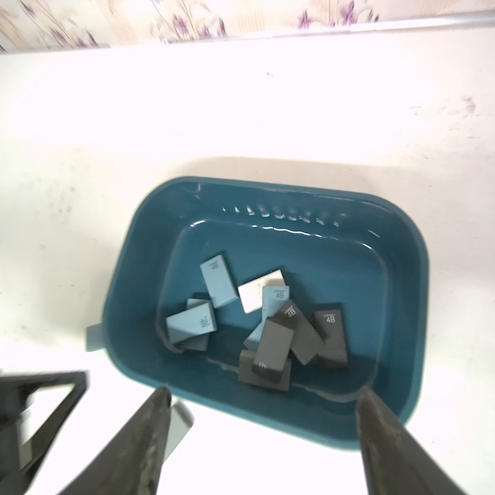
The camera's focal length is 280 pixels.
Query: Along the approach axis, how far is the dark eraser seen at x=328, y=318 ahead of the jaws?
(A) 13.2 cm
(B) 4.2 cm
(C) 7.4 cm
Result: A
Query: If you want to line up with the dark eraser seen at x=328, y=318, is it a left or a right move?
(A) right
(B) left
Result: A
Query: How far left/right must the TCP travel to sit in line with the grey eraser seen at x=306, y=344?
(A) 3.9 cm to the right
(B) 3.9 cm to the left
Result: A
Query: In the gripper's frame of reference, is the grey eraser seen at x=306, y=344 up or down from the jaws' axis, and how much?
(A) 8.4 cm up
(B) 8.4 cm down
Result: B
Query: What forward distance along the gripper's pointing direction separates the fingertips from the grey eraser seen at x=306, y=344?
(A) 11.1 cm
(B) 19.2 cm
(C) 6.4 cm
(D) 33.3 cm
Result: A
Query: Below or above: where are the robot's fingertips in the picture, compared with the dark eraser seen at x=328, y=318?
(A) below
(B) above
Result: A
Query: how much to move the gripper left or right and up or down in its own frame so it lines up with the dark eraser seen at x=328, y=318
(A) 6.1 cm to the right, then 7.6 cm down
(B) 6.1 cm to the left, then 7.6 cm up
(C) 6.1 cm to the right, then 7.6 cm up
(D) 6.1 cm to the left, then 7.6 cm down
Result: A
